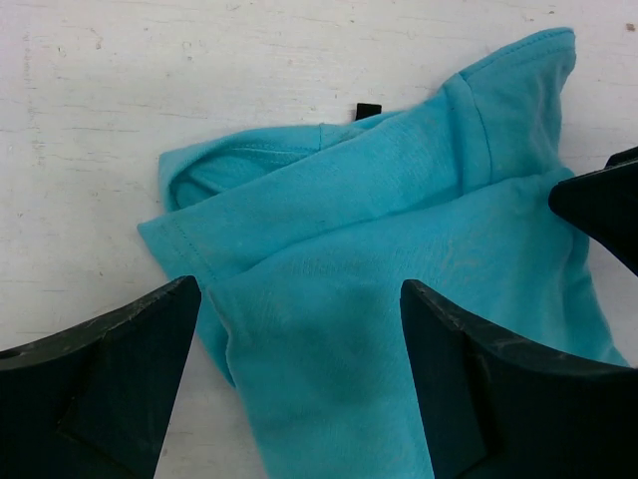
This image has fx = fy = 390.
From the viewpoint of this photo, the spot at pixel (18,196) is 7.0 inches away.
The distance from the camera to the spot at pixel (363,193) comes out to 7.3 inches.
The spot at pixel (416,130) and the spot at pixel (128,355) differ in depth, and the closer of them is the spot at pixel (128,355).
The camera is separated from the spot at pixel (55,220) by 7.1 inches.
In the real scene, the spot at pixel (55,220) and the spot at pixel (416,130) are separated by 7.0 inches, point to point.
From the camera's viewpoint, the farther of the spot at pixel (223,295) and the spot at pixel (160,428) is the spot at pixel (223,295).
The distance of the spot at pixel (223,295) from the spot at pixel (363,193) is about 3.1 inches.
